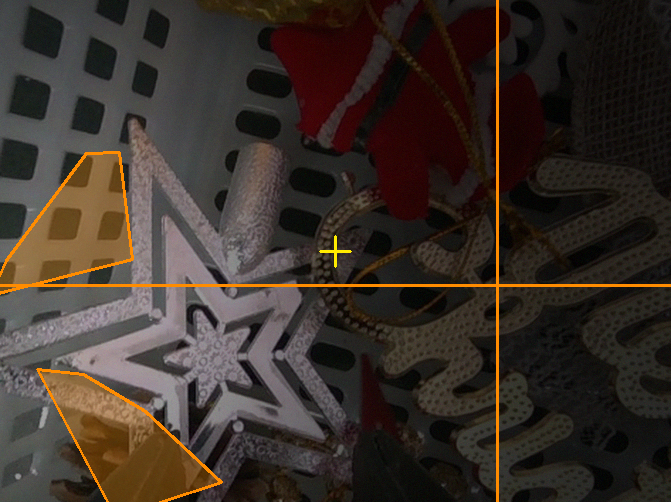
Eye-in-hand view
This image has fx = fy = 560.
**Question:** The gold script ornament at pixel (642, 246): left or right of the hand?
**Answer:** right

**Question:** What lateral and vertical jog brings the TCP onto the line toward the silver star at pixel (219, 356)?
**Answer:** left by 10mm, up by 8mm

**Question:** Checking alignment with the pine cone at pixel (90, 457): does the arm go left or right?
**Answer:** left

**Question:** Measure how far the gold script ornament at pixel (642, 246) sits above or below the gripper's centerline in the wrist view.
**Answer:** up by 29mm

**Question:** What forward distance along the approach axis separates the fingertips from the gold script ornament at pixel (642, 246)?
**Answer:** approx. 26mm

